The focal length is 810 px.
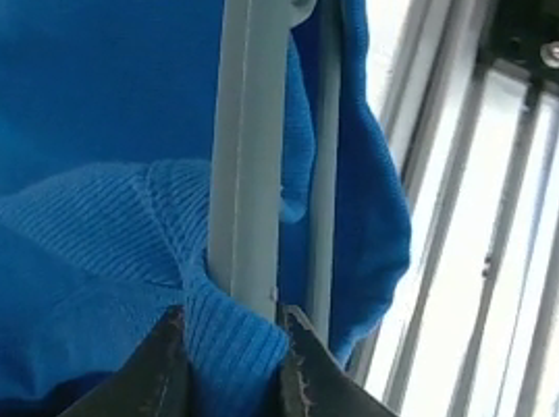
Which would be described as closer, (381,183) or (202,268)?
(202,268)

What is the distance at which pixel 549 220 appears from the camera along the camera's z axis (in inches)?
15.51

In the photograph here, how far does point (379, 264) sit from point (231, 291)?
0.110 metres

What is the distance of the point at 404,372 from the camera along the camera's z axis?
354 mm

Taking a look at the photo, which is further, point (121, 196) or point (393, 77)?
point (393, 77)

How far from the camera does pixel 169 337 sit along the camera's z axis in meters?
0.124

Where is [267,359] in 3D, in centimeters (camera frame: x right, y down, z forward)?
(-0.2, 2.1, 11.0)

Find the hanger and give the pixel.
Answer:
(262,36)

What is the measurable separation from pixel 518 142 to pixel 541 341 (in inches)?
3.89

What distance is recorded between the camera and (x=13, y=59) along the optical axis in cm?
23.6

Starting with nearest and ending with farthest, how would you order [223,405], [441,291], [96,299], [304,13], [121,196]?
[223,405]
[304,13]
[121,196]
[96,299]
[441,291]

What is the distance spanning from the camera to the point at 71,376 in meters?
0.241

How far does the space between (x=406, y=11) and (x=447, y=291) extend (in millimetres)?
140

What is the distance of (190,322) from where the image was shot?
0.116 meters

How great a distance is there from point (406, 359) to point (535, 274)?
7.8 cm

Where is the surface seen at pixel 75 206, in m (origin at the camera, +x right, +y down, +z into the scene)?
(-0.046, 0.000, 0.182)

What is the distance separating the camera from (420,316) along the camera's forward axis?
0.363 m

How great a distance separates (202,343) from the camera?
0.112 m
